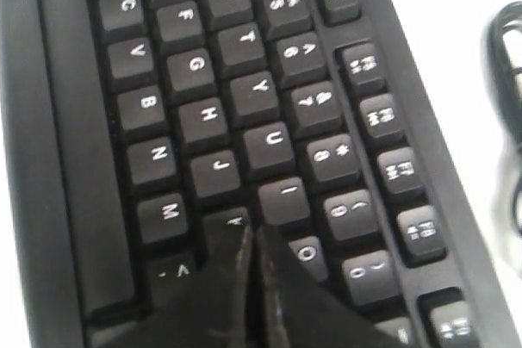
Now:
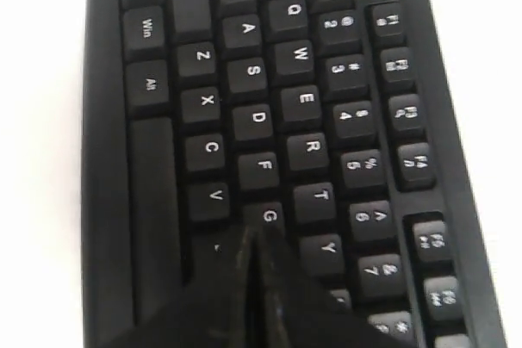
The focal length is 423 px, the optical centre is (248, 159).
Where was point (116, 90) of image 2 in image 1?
out of view
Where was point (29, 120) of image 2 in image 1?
out of view
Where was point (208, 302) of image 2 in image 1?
on the gripper
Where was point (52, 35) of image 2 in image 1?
out of view
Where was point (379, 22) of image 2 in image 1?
out of view
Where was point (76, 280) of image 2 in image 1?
[2, 169]
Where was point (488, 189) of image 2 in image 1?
[416, 35]
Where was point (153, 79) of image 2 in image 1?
out of view
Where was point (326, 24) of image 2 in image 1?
out of view
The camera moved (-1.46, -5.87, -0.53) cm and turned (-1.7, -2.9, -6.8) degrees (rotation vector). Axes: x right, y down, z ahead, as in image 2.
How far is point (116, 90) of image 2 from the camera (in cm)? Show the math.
Match in image 1: out of view, so can't triangulate
Depth ≈ 16.9 cm
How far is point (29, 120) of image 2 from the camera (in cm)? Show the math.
Match in image 1: out of view, so can't triangulate
Depth ≈ 18.2 cm
